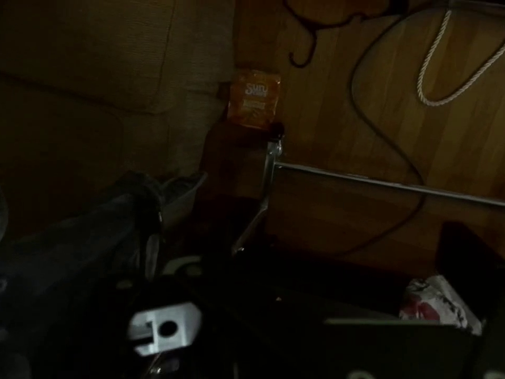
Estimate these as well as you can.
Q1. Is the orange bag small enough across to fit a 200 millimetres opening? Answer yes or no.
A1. Yes

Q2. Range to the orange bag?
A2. About 1013 millimetres

